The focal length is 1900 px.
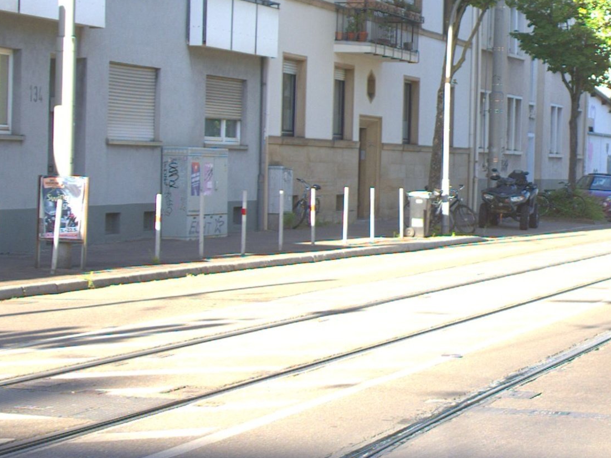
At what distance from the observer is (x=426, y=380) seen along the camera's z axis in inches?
532

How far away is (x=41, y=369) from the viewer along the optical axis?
1362 cm

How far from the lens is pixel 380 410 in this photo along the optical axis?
38.5 feet

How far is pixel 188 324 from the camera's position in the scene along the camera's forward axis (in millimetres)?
17690

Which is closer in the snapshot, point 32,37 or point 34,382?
point 34,382

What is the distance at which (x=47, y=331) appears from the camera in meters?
16.8

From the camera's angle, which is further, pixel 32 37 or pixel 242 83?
pixel 242 83

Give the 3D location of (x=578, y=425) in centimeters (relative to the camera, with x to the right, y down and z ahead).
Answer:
(162, 116, 1121)

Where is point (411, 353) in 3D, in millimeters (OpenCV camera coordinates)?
(862, 1004, 15449)

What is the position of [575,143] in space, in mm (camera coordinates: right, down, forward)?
(9778, -3068, 68405)

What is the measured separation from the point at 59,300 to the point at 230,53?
15.6 metres

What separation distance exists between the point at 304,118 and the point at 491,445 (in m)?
31.3

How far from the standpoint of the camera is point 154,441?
10.2 meters

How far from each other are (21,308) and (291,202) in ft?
63.8

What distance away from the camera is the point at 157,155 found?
109 ft

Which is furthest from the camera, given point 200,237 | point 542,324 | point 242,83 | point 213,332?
point 242,83

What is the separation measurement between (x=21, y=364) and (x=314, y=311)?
5762 mm

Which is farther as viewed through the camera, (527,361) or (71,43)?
(71,43)

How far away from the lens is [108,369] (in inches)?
541

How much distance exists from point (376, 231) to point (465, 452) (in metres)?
29.1

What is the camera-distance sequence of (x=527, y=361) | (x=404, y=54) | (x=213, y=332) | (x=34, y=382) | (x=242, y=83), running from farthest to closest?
(x=404, y=54)
(x=242, y=83)
(x=213, y=332)
(x=527, y=361)
(x=34, y=382)

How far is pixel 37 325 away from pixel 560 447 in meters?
8.18

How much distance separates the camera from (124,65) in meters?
31.8
